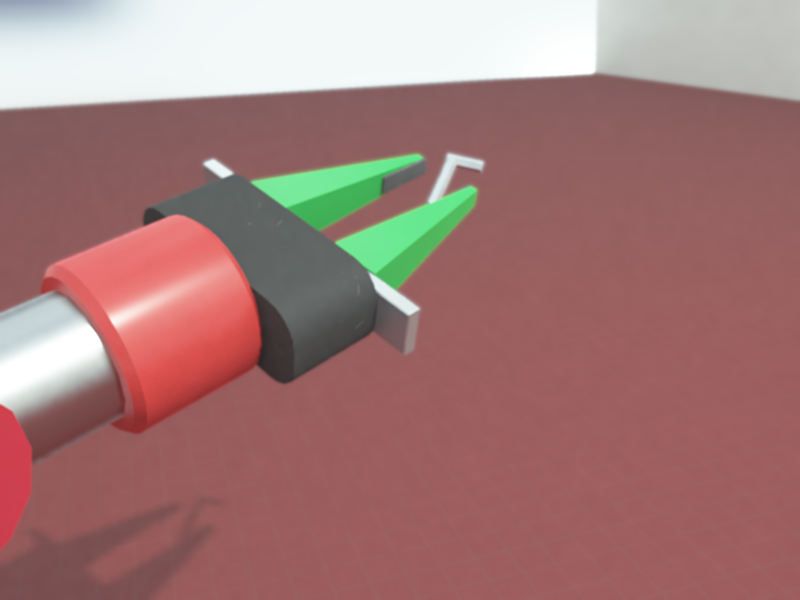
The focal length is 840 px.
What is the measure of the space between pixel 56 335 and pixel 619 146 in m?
2.256

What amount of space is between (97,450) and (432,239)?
59.2 centimetres

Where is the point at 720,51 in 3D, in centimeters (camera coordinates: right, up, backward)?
(136.0, 105.4, -356.1)

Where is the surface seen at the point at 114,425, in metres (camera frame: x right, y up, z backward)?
(-0.101, -0.044, -0.296)

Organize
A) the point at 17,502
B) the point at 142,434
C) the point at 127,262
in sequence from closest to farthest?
1. the point at 17,502
2. the point at 127,262
3. the point at 142,434

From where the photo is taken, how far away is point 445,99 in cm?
354.3

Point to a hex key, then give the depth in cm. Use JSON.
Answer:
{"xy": [448, 171], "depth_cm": 39.1}

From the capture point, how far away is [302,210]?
35.2cm

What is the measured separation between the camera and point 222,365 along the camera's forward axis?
289 mm

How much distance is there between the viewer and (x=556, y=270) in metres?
1.319

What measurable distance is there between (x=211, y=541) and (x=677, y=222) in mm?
1164

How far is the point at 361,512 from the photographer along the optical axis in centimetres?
71.4

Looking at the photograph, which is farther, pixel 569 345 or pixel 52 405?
pixel 569 345

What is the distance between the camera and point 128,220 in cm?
170.9

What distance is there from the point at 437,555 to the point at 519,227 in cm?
99.2

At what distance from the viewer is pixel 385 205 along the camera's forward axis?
1766 millimetres

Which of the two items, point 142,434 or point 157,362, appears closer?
point 157,362

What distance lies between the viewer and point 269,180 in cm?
35.8
